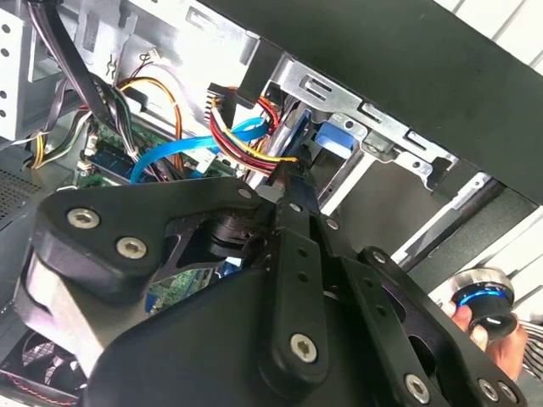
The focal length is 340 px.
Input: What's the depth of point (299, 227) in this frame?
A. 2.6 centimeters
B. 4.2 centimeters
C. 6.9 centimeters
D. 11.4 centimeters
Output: D
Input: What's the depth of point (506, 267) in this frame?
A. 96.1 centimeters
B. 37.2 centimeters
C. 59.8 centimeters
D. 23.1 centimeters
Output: B
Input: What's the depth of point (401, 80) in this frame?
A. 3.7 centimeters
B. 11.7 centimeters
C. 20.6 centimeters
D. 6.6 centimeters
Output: B
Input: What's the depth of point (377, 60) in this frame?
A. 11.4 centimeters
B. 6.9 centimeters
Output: A
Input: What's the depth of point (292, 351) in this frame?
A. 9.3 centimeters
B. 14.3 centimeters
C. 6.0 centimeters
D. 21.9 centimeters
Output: C
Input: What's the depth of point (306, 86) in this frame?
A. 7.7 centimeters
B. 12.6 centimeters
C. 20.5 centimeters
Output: B
